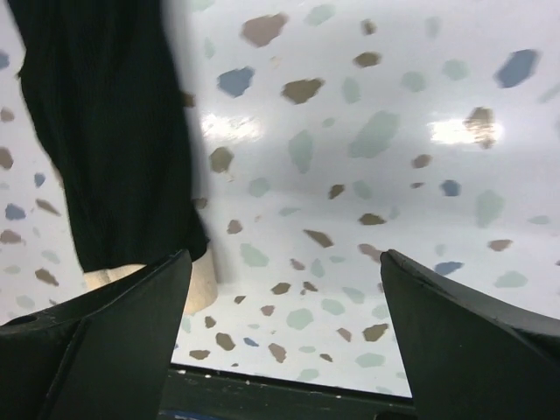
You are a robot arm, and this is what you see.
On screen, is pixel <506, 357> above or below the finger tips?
Below
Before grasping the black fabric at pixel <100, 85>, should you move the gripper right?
Nope
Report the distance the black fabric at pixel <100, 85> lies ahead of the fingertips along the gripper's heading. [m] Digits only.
0.071
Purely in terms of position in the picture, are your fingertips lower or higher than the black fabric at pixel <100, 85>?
Lower
